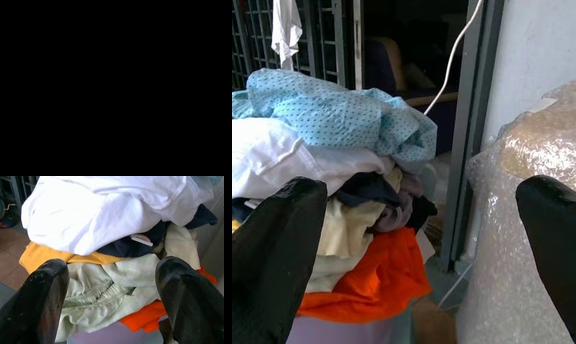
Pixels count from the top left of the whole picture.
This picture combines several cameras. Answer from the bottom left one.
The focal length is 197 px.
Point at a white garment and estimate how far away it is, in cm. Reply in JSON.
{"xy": [104, 199], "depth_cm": 23.5}
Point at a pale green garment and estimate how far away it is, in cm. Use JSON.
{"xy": [104, 296], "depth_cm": 29.1}
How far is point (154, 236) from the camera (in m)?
0.266
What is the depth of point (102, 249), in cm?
27.4
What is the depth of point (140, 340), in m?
0.553
